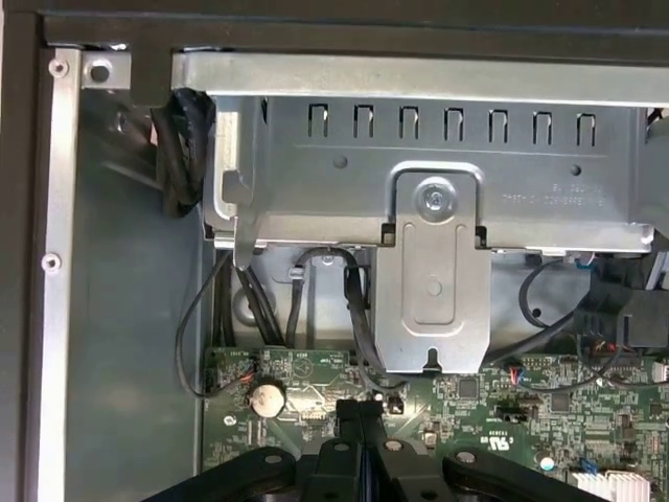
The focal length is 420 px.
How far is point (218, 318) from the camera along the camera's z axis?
0.876 ft

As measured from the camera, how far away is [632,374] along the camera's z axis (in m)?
0.26

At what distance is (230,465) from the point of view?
99 millimetres

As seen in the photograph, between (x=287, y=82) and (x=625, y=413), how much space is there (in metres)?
0.28

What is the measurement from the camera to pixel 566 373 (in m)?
0.26

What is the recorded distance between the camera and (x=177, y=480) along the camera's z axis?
21.9cm

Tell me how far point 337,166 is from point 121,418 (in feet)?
0.42

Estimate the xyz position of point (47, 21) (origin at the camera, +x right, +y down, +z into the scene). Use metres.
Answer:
(-0.071, -0.058, 0.102)

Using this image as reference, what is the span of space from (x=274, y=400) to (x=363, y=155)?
156 mm

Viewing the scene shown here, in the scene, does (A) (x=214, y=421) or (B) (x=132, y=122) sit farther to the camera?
(A) (x=214, y=421)

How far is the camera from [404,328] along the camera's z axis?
0.17 meters

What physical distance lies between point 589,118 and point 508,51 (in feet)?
0.31

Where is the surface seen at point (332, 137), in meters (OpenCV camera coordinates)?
(0.000, -0.049, 0.172)

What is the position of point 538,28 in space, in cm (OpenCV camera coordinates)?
(5.3, -5.8, 10.5)

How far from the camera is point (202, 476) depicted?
95 millimetres

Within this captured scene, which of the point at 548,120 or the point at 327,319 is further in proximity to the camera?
the point at 327,319

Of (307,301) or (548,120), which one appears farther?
(307,301)

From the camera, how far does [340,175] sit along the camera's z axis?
0.17 metres

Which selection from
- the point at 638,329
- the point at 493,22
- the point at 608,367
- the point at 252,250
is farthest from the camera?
the point at 608,367

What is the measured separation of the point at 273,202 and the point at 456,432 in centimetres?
18.5

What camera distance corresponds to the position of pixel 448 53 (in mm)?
105

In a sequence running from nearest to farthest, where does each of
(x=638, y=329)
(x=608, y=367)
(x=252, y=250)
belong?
(x=252, y=250) < (x=638, y=329) < (x=608, y=367)
